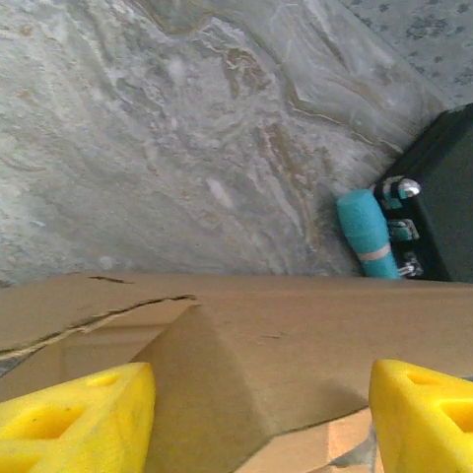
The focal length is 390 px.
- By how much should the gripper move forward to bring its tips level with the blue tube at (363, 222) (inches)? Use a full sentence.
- Along where the gripper points, the separation between its tips and the blue tube at (363, 222) is 11.7 inches.
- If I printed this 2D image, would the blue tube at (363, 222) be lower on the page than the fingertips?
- No.
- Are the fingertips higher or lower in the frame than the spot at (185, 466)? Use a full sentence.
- The fingertips are higher in the frame.
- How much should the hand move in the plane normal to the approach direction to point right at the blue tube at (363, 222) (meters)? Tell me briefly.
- The gripper should go 0.106 meters right and 0.086 meters down.
